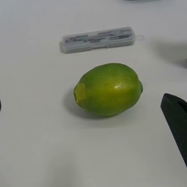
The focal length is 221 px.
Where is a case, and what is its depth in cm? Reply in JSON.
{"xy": [98, 39], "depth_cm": 38.5}
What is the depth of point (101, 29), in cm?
42.4
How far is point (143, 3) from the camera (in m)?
0.464
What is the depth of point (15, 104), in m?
0.332
